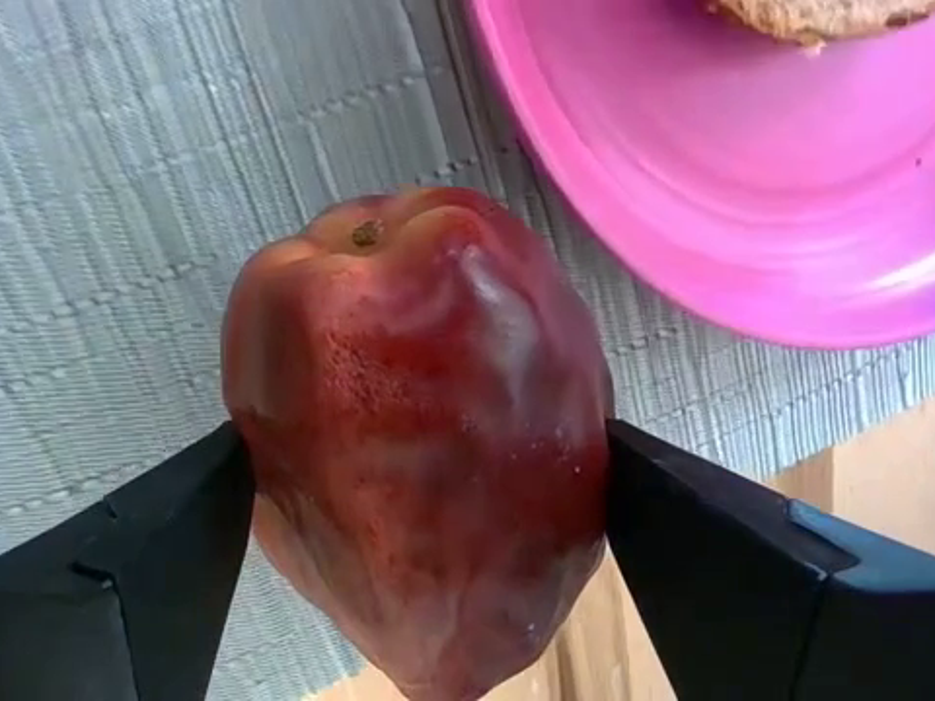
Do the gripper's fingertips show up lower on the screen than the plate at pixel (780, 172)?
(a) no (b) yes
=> b
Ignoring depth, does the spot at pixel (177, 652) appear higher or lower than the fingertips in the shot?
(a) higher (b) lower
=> b
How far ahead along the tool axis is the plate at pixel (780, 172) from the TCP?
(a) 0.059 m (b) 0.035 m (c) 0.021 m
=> a
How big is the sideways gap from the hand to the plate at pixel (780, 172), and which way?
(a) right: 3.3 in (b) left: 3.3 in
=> a
